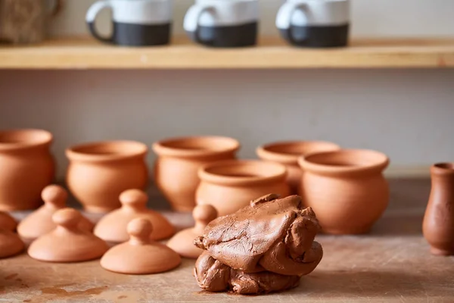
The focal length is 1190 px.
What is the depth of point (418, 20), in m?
1.731
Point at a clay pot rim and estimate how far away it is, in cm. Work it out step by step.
Location: (347, 155)
Opposite edges: (299, 163), (389, 160)
Apparent size = √((389 - 299)² + (163 - 160)²) = 90 px
Physical size ≈ 11.3 cm
Depth = focal length × physical size / apparent size = 1190 × 11.3 / 90 = 149.4 cm
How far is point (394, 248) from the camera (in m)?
1.454
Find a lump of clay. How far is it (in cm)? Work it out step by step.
Location: (259, 248)
Opposite edges: (194, 272), (318, 225)
Apparent size = √((318 - 194)² + (272 - 225)²) = 133 px
Physical size ≈ 14.5 cm
Depth = focal length × physical size / apparent size = 1190 × 14.5 / 133 = 129.7 cm
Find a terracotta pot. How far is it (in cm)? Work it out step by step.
Location: (239, 183)
Opposite edges: (197, 190), (286, 176)
Apparent size = √((286 - 197)² + (190 - 176)²) = 90 px
Physical size ≈ 11.3 cm
Depth = focal length × physical size / apparent size = 1190 × 11.3 / 90 = 149.4 cm
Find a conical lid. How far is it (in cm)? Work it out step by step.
Location: (67, 241)
Opposite edges: (30, 245), (105, 242)
Apparent size = √((105 - 30)² + (245 - 242)²) = 75 px
Physical size ≈ 8.9 cm
Depth = focal length × physical size / apparent size = 1190 × 8.9 / 75 = 141.2 cm
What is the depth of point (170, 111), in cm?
177.8
